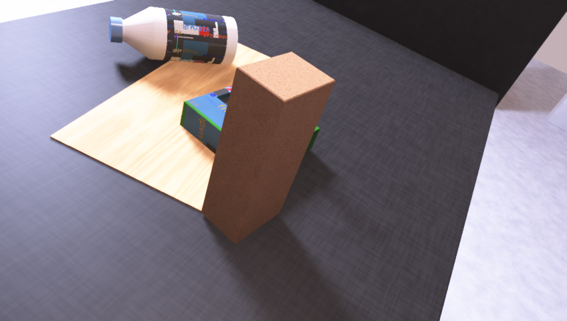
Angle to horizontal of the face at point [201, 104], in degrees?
About 0°.
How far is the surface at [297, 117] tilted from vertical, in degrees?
About 0°.
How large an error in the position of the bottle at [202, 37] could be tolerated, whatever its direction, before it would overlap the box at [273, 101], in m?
About 0.214 metres.
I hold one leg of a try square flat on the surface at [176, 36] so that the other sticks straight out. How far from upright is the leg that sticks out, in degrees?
About 64°.
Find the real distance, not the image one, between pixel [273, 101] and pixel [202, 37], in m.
About 0.299 metres.
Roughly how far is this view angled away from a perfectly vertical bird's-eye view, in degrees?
About 52°.
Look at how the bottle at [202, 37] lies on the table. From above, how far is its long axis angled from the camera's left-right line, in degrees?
About 22°.
